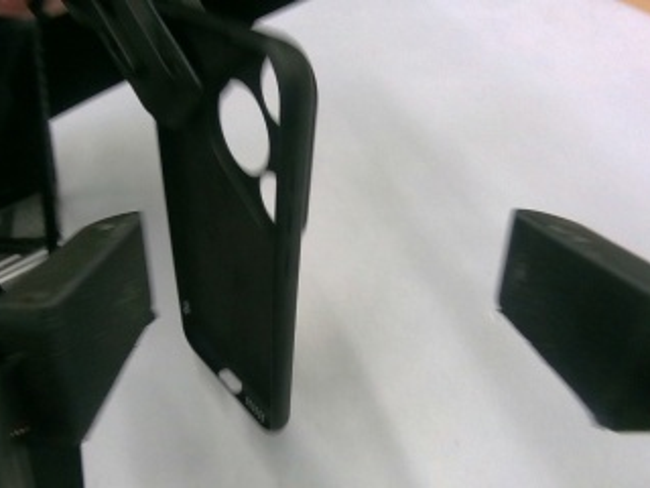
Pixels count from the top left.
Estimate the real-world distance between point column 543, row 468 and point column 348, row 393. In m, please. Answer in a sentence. Going straight from point column 543, row 468 to point column 348, row 393 covers 0.094 metres.
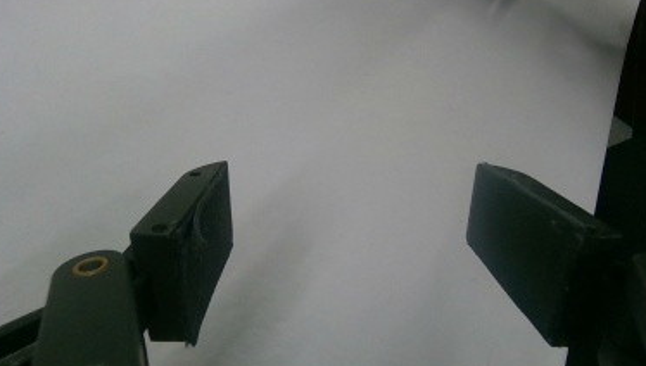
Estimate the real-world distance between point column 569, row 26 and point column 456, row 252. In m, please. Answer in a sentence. Going straight from point column 569, row 26 to point column 456, row 252 covers 0.282 metres.
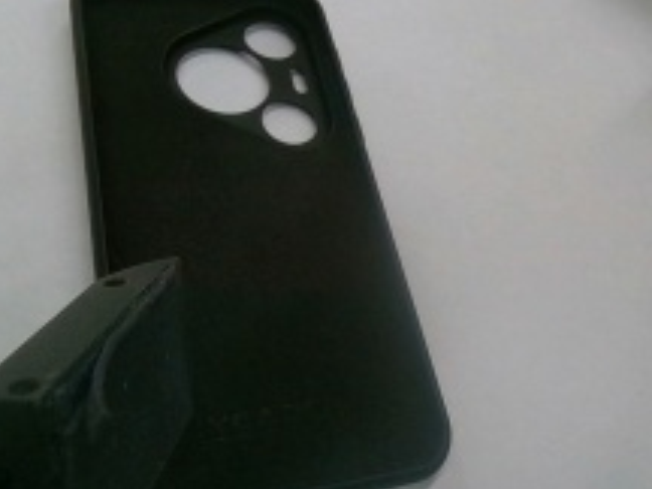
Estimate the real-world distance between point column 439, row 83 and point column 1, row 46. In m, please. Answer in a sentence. Going straight from point column 439, row 83 to point column 1, row 46 covers 0.142 metres.
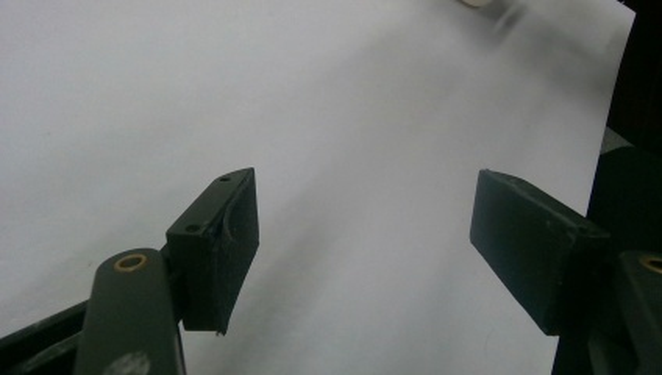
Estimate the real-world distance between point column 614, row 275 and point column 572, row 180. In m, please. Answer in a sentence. Going straight from point column 614, row 275 to point column 572, row 180 covers 0.206 metres.
